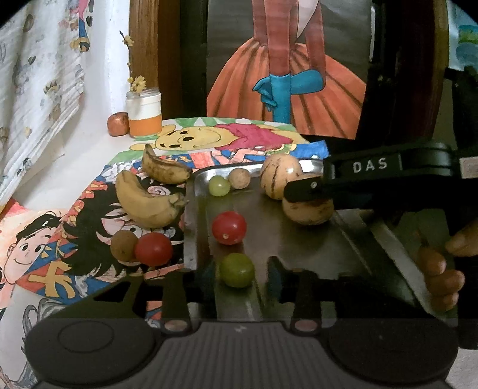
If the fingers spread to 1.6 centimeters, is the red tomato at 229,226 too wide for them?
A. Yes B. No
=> A.
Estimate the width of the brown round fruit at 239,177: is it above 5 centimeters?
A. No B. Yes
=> A.
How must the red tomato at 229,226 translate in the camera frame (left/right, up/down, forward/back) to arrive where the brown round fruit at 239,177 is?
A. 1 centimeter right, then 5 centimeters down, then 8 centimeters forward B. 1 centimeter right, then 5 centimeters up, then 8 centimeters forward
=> B.
